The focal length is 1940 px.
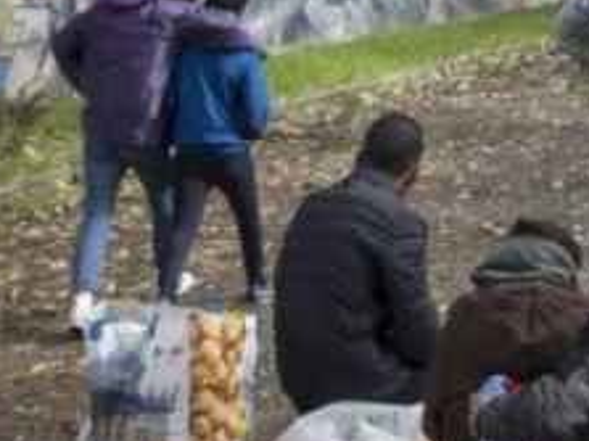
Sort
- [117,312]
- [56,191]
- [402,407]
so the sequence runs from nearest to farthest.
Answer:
[402,407] < [117,312] < [56,191]

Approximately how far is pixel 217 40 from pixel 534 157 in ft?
19.8

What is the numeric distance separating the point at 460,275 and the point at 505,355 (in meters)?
5.12

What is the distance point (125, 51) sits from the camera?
8.55 m

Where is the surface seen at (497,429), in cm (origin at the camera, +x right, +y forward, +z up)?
(45, 430, -46)

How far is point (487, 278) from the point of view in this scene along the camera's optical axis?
4.99 m

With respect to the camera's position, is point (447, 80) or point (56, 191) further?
point (447, 80)

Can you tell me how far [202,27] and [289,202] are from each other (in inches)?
156

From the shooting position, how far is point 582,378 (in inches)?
161

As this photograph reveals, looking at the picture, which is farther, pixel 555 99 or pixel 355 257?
pixel 555 99

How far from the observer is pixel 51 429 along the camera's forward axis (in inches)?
290

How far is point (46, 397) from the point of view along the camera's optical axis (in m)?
7.84

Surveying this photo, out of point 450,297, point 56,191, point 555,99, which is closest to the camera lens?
point 450,297

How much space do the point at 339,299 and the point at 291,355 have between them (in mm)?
288

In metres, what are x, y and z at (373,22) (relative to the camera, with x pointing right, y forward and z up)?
(1.02, 24.94, 2.54)

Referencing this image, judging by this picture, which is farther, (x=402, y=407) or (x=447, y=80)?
(x=447, y=80)

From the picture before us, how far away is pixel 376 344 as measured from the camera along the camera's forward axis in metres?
6.21

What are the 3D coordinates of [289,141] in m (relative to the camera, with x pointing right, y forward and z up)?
(-0.04, 15.35, 0.63)

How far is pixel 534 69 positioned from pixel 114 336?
15425mm

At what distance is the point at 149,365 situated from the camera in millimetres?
5749

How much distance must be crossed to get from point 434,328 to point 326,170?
7.63 metres

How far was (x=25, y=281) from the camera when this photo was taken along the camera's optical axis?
10263mm

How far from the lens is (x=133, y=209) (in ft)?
40.8
